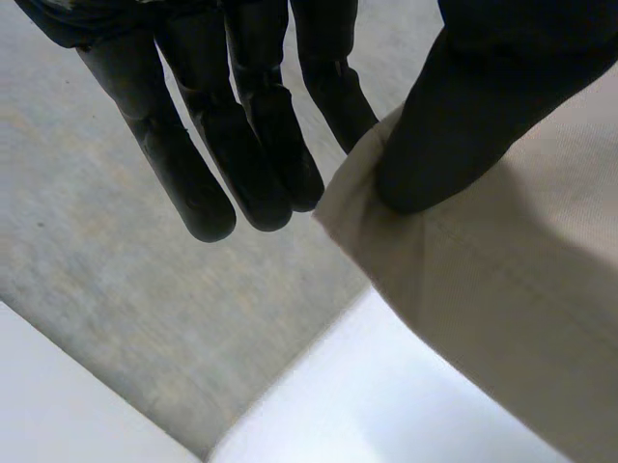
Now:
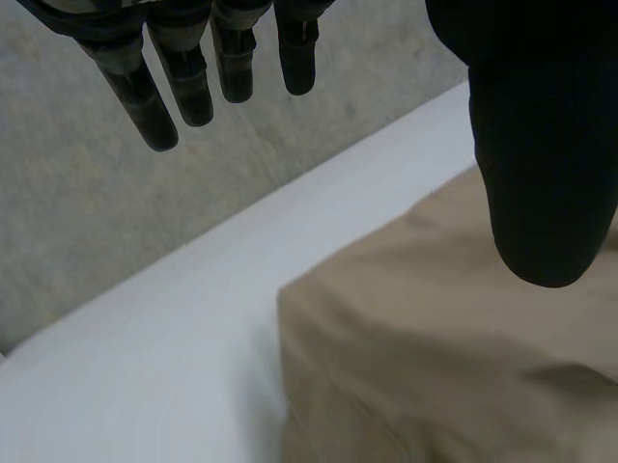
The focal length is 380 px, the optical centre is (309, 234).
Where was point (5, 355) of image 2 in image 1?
[203, 460]
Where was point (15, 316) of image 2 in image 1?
[204, 421]
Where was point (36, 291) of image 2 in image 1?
[216, 394]
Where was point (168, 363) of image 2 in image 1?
out of view
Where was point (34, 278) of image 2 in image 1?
[212, 382]
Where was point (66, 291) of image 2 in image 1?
[241, 389]
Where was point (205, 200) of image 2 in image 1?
[347, 269]
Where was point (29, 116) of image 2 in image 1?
[181, 236]
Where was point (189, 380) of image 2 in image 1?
out of view
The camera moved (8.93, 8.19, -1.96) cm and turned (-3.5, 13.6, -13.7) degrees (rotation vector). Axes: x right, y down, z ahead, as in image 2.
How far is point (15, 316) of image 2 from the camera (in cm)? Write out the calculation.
In image 1: (204, 421)
Lens distortion: small
With the camera's turn undone = (204, 421) rotated by (3.5, -13.6, 13.7) degrees = (59, 369)
Parallax in y = 369 − 316 = 53 px
Pixels from centre = 369 − 234 = 135 px
Depth = (focal length × move down − pixels from centre × move ahead) / parallax = (380 × 8.19 − 135 × (-1.96)) / 53 = (3112.2 − (-264.6)) / 53 = 3376.8 / 53 = 63.7 cm
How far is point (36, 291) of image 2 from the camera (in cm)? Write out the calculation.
In image 1: (216, 394)
Lens distortion: small
With the camera's turn undone = (216, 394) rotated by (3.5, -13.6, 13.7) degrees = (80, 343)
Parallax in y = 343 − 291 = 52 px
Pixels from centre = 343 − 234 = 109 px
Depth = (focal length × move down − pixels from centre × move ahead) / parallax = (380 × 8.19 − 109 × (-1.96)) / 52 = (3112.2 − (-213.64)) / 52 = 3325.84 / 52 = 64.0 cm
